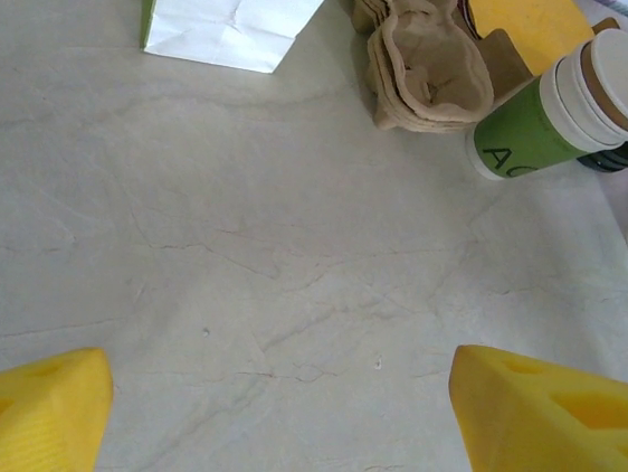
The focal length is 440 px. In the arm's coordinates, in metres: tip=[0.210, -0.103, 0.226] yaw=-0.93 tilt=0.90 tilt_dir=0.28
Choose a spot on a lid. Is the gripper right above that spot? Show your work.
Lid: at (614, 47)
Where the gripper would land: (141, 375)
Gap right in the image ≈ 0.304 m
Gap up in the image ≈ 0.229 m
Image right, in the arm's axes = (cos(yaw), sin(yaw)) = (cos(-0.93), sin(-0.93)) = (0.598, -0.802)
Image up, in the arm's axes = (-sin(yaw), cos(yaw)) = (0.802, 0.598)
Move = gap right × image right + gap up × image up = 0.304 × (0.598, -0.802) + 0.229 × (0.802, 0.598) = (0.365, -0.107) m
Target = tip + move = (0.210, -0.103) + (0.365, -0.107) = (0.575, -0.210) m
Length of the move = √(0.365² + (-0.107)²) = 0.380 m
Lined up (within 0.02 m)? 0.380 ≥ 0.02, so no
